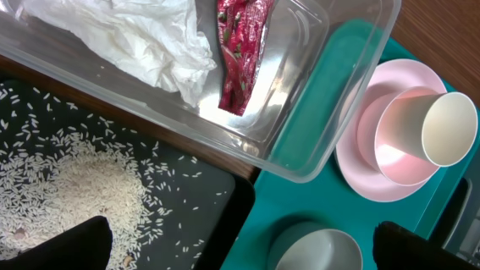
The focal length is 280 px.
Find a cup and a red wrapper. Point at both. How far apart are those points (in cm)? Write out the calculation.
Cup: pixel (427, 128), depth ≈ 29.1 cm
Red wrapper: pixel (245, 2), depth ≈ 25.6 cm
Difference across the image ≈ 22.7 cm
Depth difference = 29.1 − 25.6 = 3.5 cm
Distance = √(difference across the image² + depth difference²) = √(22.7² + 3.5²) = 23.0 cm
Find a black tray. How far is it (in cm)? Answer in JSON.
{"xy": [212, 223], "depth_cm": 32.3}
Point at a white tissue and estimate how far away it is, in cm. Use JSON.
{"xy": [130, 18], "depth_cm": 23.3}
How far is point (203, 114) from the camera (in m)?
0.296
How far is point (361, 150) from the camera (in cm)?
34.7
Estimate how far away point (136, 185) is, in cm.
28.9
